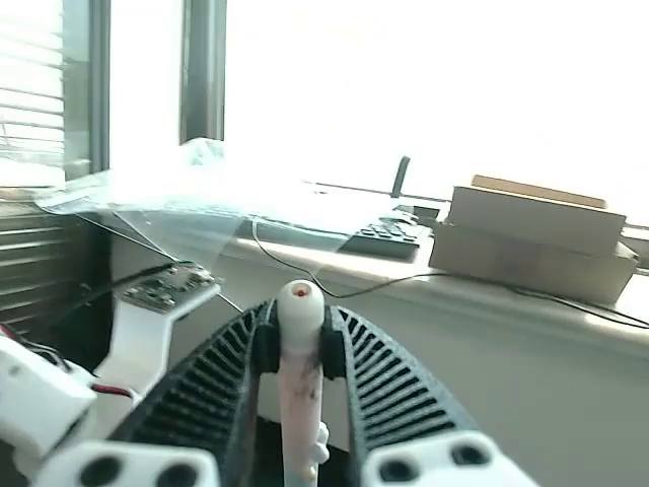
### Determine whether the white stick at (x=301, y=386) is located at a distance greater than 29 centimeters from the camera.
no

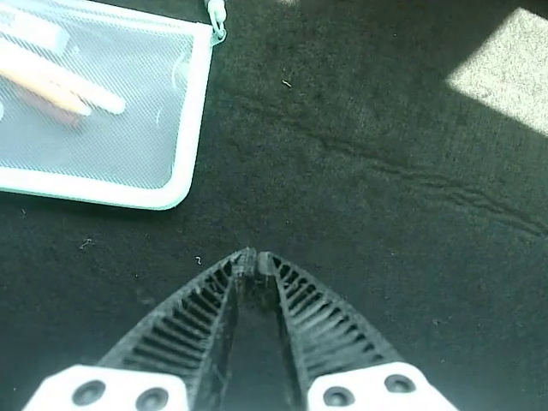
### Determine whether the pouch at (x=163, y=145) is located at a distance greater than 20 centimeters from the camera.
yes

